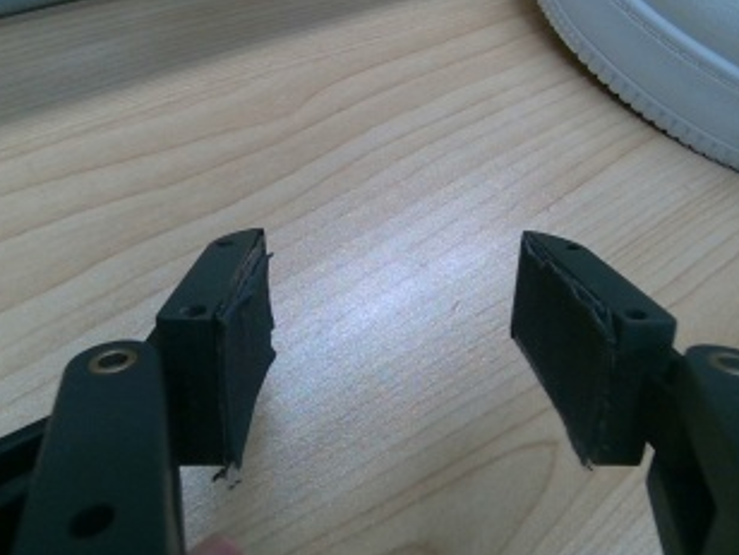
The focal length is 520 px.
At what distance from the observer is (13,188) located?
0.136m

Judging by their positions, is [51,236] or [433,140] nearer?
[51,236]

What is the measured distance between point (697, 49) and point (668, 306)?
0.088 m

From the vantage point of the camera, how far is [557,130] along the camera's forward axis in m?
0.185

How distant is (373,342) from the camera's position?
0.441 ft

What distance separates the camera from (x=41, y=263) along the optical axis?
0.420ft

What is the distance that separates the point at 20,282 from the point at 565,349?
12.4cm

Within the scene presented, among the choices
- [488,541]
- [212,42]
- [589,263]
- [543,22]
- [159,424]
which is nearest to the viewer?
[159,424]

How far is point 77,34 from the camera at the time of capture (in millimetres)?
166

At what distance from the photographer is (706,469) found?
6.1 centimetres

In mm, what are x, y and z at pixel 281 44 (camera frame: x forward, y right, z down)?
(181, -31, -81)

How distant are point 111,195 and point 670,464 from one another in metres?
0.140

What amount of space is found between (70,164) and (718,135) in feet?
0.696

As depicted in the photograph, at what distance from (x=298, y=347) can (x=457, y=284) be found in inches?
1.89

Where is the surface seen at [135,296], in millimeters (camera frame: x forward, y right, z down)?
(129, -58, 5)

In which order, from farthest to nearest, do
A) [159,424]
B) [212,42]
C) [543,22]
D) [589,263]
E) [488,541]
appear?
1. [543,22]
2. [212,42]
3. [488,541]
4. [589,263]
5. [159,424]

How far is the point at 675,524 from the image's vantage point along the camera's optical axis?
6.8 centimetres

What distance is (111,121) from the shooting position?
0.152 metres

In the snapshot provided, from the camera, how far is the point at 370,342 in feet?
0.440

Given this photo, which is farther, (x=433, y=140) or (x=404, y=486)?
(x=433, y=140)

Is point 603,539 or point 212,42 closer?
point 603,539

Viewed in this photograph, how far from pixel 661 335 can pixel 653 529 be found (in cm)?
7.5

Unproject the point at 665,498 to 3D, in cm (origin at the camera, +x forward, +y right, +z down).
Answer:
(7.1, 4.0, 3.0)
